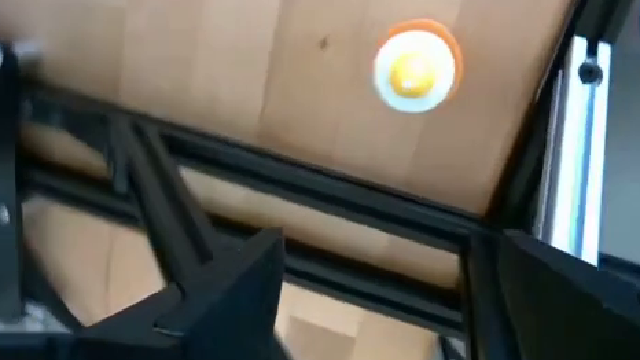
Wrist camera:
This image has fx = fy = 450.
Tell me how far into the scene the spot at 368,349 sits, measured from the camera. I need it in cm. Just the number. 31.2
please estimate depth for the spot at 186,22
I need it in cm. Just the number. 26.1
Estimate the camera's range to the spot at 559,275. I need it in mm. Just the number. 77
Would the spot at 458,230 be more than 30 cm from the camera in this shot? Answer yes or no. no
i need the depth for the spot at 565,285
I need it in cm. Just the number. 7.5
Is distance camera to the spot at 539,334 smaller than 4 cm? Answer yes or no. no
